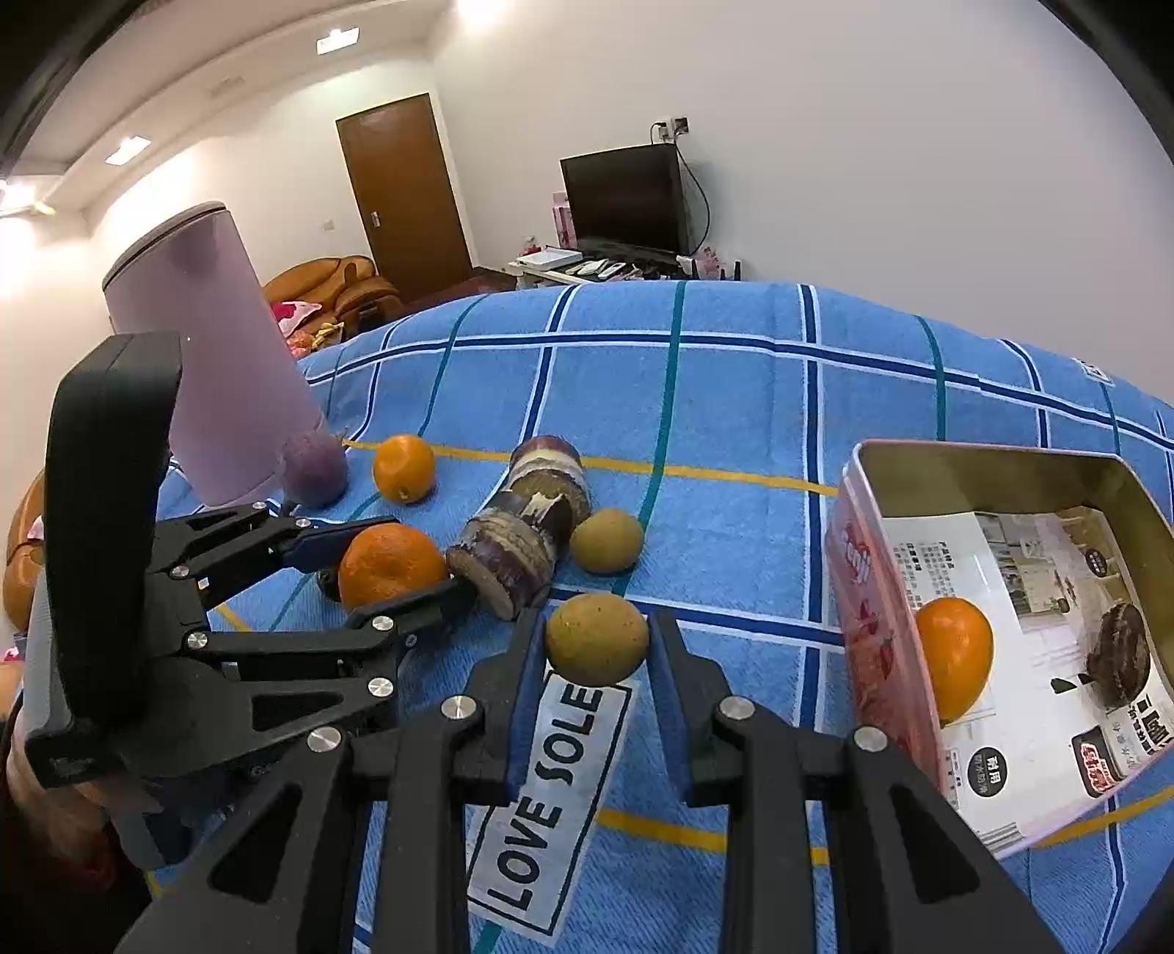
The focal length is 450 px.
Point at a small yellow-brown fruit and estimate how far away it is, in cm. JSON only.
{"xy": [596, 637], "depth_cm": 10.7}
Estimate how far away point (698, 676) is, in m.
0.091
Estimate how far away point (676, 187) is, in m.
1.271
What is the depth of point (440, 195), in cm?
334.8
